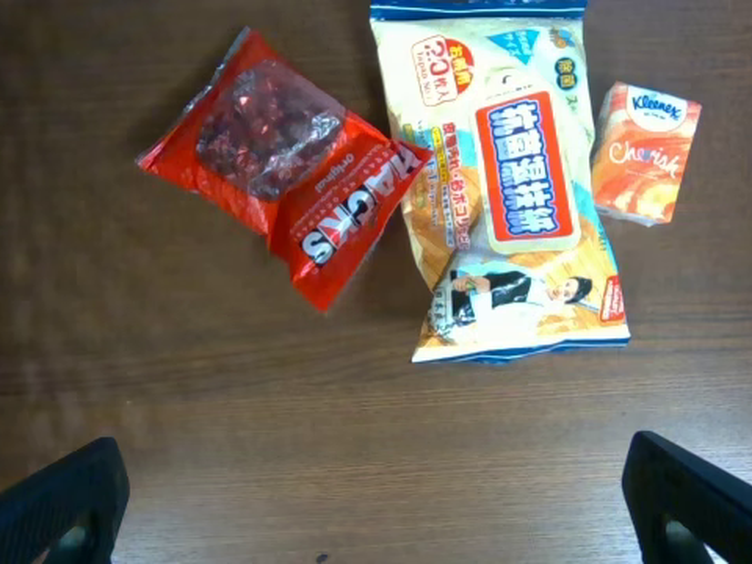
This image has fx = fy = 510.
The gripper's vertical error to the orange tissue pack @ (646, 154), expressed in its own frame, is one centimetre up.
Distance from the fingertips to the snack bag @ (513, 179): twenty-three centimetres.
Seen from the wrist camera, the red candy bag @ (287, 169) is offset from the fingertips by five centimetres to the left.
